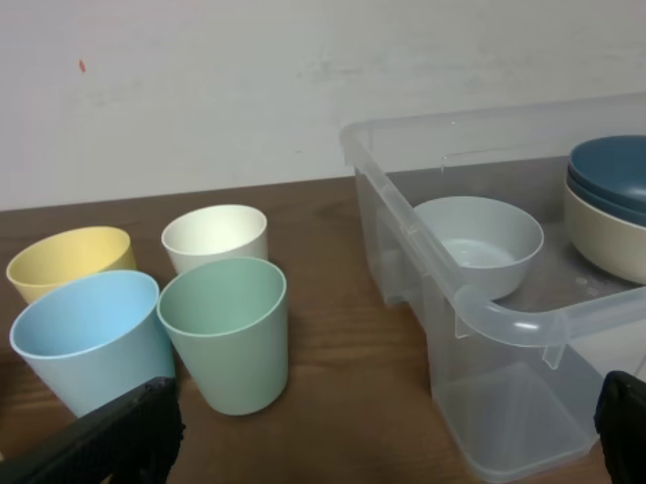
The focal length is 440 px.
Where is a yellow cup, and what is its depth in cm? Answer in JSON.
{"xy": [85, 250], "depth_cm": 33.6}
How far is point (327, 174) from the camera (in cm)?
61.3
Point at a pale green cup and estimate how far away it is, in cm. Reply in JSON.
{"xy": [222, 303], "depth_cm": 30.8}
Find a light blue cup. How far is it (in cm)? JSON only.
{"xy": [109, 300], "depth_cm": 28.9}
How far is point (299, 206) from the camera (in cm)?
55.0
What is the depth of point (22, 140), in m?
0.528
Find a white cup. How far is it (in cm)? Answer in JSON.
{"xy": [220, 233], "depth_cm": 36.5}
